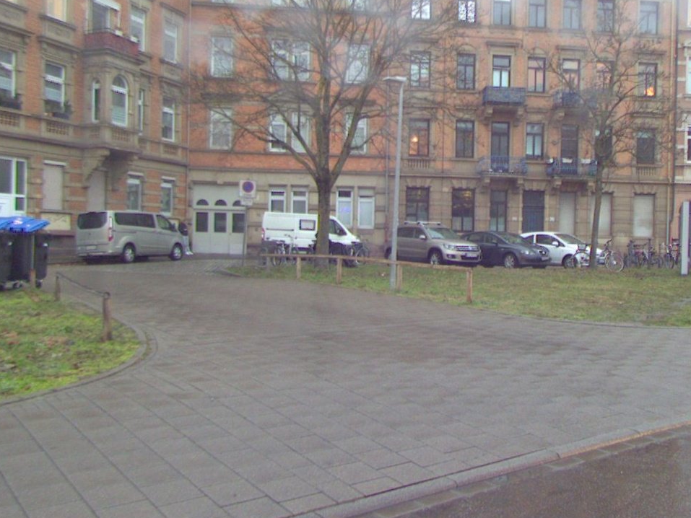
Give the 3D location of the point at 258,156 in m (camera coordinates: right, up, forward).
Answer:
(-4.49, 5.15, 37.53)

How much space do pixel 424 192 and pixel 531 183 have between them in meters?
6.40

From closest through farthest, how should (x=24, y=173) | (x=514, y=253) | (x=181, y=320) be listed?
(x=181, y=320) < (x=514, y=253) < (x=24, y=173)

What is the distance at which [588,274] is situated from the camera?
22.1 m

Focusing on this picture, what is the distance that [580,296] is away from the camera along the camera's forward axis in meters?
15.2

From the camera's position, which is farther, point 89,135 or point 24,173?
point 89,135

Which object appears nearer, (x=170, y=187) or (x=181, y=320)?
(x=181, y=320)

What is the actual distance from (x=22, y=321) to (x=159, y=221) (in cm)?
1919

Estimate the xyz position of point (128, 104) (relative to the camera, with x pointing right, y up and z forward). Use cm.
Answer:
(-937, 651, 3174)

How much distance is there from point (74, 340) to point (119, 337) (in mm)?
542

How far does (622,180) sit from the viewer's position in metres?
38.5

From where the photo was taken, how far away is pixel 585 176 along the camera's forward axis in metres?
37.9

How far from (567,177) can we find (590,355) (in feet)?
104

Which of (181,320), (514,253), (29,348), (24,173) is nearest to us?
(29,348)

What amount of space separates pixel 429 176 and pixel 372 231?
4.19 meters

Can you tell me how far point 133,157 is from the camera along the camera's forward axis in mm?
31938

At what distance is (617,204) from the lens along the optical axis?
127ft

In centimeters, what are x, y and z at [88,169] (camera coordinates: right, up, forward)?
(-1071, 363, 3069)

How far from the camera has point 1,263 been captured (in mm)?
14755

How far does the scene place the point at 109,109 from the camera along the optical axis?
1202 inches

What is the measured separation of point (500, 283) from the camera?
59.6 ft

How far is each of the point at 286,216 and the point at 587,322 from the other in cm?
2385

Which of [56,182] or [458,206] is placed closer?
[56,182]
